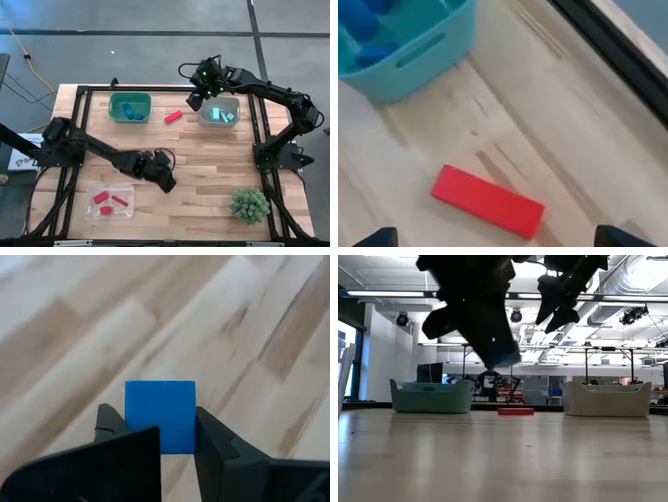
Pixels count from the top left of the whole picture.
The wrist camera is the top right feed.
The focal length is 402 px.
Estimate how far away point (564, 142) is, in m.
0.340
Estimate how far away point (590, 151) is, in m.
0.335
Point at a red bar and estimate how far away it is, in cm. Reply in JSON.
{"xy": [488, 202], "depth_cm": 32.3}
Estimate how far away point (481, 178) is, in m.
0.344
